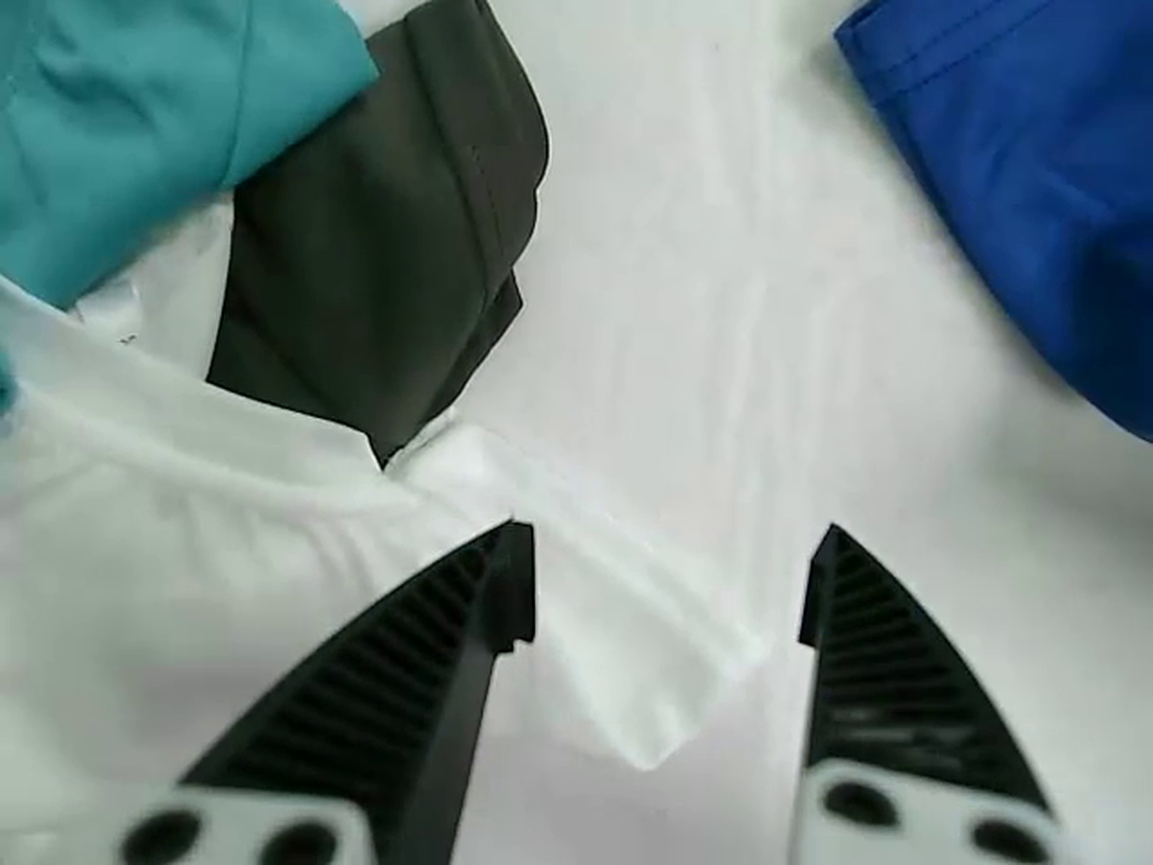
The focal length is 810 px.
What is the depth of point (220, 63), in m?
0.166
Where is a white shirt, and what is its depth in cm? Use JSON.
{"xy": [215, 575], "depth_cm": 21.0}
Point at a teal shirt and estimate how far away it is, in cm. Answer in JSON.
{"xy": [145, 109], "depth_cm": 16.7}
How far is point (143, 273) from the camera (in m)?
0.183
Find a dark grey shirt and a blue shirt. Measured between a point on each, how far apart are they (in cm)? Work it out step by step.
Dark grey shirt: at (377, 233), depth ≈ 18.4 cm
Blue shirt: at (1029, 182), depth ≈ 18.7 cm
Offset across the image ≈ 14.9 cm
Depth offset = 18.7 − 18.4 = 0.3 cm
Distance = √(offset across the image² + depth offset²) = √(14.9² + 0.3²) = 14.9 cm
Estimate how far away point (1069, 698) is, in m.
0.214
